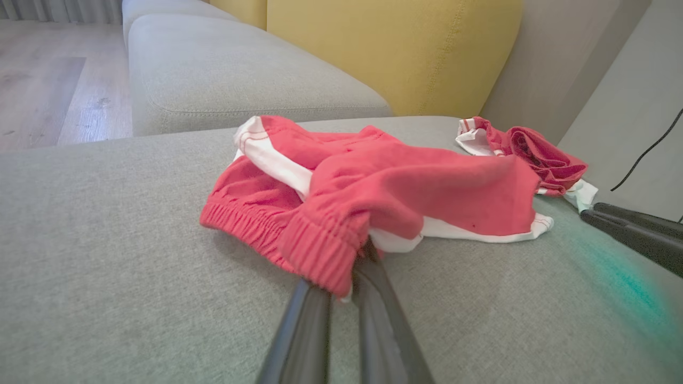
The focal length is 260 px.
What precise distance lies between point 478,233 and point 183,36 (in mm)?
931

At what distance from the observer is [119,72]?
4.525 ft

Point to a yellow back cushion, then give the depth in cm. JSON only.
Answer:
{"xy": [395, 48], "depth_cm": 69.2}

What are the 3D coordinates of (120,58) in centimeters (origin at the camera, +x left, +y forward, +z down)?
(137.8, 155.8, -90.7)

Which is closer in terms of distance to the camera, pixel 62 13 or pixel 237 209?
pixel 237 209

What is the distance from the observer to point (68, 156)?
21.4cm

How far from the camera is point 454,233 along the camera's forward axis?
20.7 centimetres

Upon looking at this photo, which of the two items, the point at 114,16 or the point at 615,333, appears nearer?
the point at 615,333

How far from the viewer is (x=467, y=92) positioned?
0.72 metres

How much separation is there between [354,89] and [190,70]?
36.3 cm

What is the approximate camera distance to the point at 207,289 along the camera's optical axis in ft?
0.45

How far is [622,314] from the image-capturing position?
0.647 feet

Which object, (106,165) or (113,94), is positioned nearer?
(106,165)

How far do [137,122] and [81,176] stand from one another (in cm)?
33.9

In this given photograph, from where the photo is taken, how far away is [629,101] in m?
0.70

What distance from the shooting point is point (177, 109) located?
426mm

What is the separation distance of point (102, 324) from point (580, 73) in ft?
3.15

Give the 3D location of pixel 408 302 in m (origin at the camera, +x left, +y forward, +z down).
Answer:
(-0.040, 0.156, 0.059)
